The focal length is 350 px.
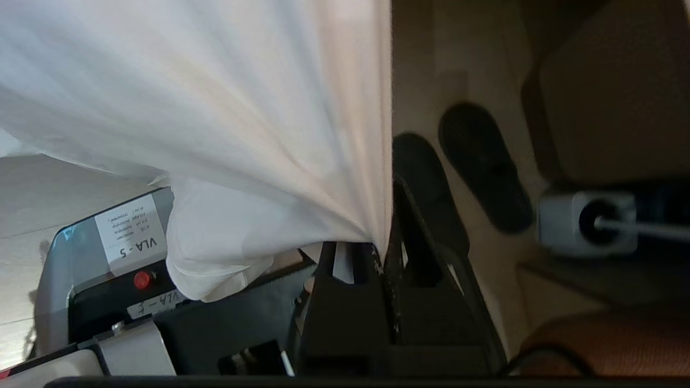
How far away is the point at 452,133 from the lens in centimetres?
76.2

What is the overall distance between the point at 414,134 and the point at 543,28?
360 mm

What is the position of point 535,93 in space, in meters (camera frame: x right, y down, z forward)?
(0.411, -0.222, 0.756)

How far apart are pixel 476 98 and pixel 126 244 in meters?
0.727

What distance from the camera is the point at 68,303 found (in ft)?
1.682

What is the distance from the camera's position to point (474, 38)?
0.758m

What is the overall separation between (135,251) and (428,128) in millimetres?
605

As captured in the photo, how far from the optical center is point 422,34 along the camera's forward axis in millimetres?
754

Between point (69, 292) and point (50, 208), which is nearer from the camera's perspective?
point (69, 292)

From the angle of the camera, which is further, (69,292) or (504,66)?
(504,66)

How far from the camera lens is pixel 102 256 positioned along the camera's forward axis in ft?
1.725

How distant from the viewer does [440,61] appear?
2.486 ft

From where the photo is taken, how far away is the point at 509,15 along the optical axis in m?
0.747

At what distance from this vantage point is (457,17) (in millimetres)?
756

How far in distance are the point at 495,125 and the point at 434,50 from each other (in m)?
0.211

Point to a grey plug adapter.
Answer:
(587,223)

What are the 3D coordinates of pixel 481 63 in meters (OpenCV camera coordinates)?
(0.294, -0.289, 0.763)
